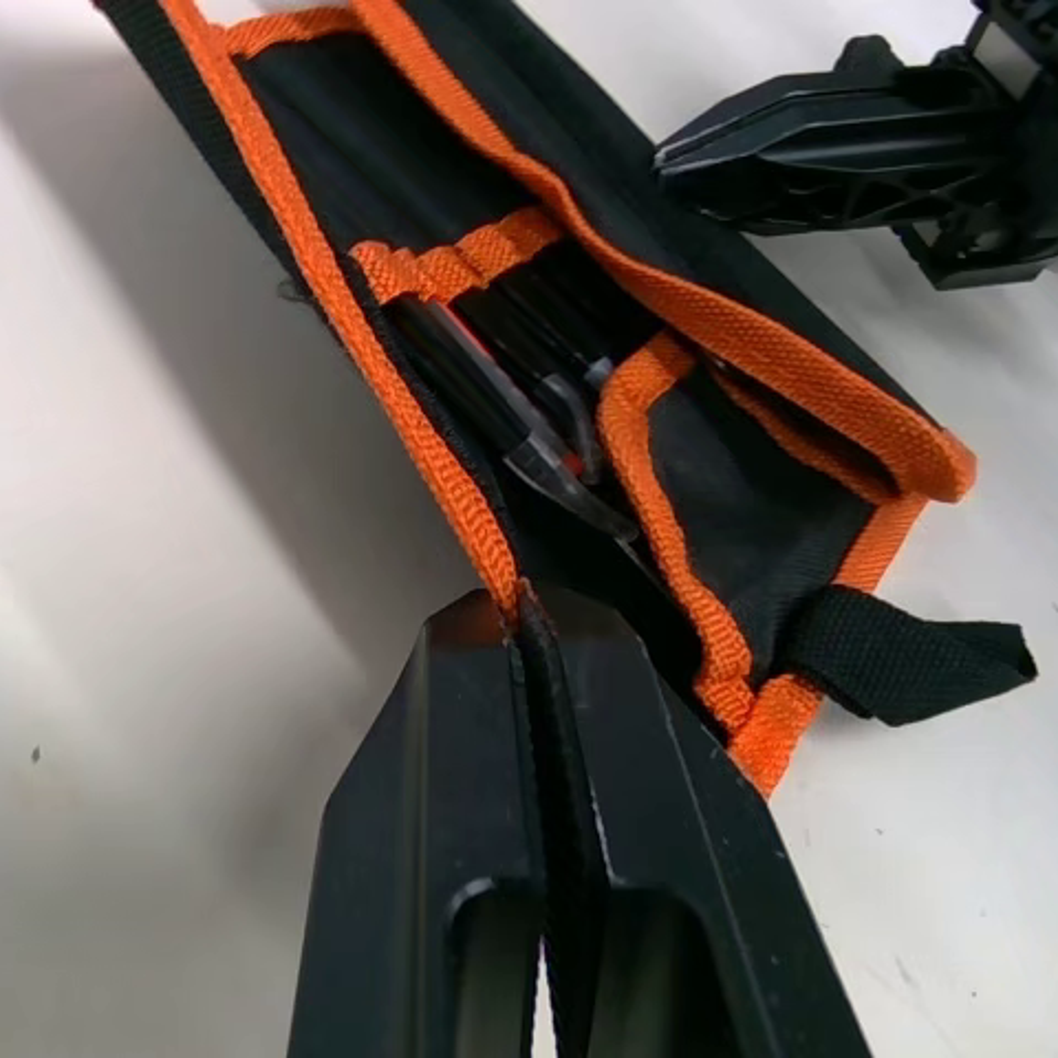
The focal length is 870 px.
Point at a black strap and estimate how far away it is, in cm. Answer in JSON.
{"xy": [893, 666], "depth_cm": 13.2}
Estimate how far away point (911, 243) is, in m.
0.207
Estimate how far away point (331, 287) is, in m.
0.110
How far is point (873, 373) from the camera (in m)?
0.165
